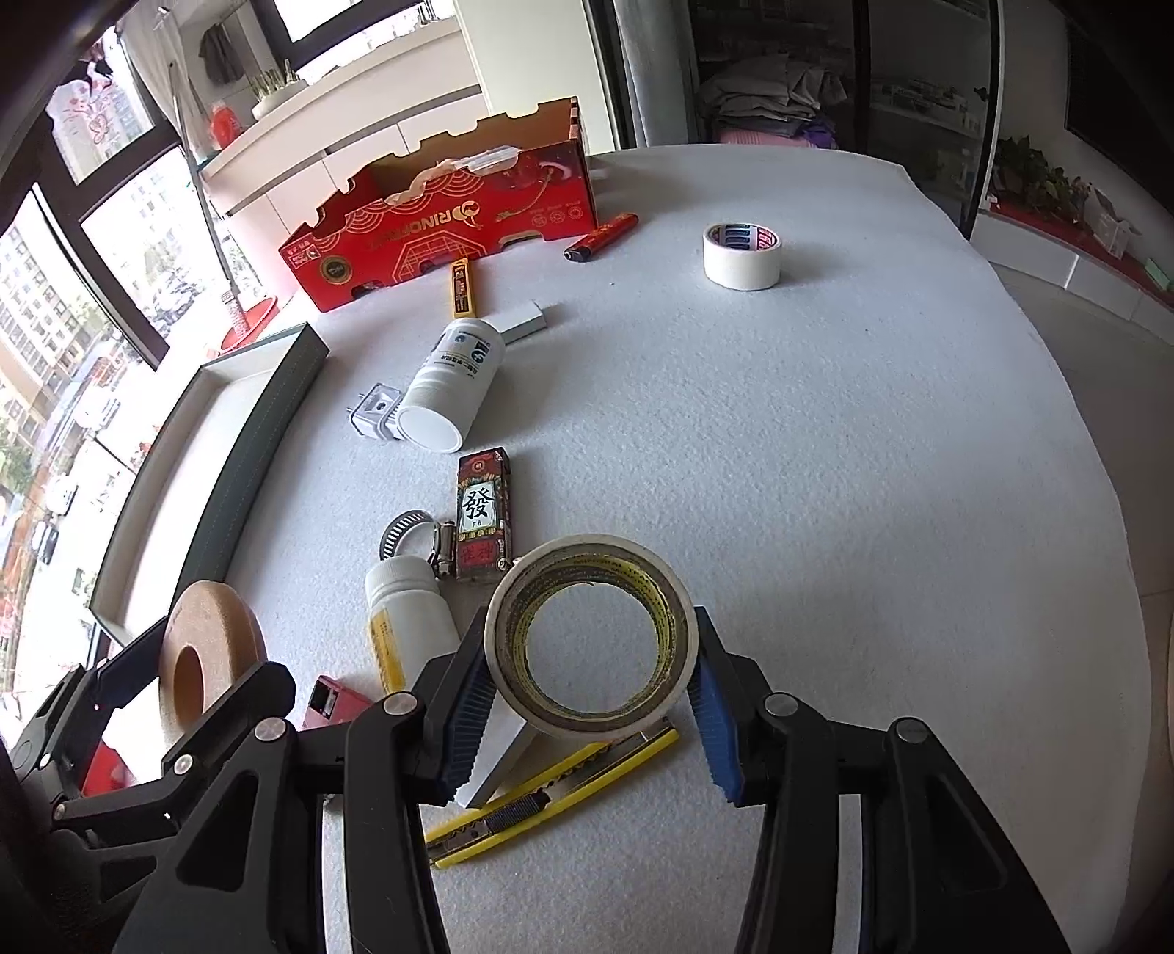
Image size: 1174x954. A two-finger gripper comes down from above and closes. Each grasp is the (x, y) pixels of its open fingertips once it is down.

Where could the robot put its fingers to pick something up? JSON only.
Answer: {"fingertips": [[688, 259], [794, 269]]}

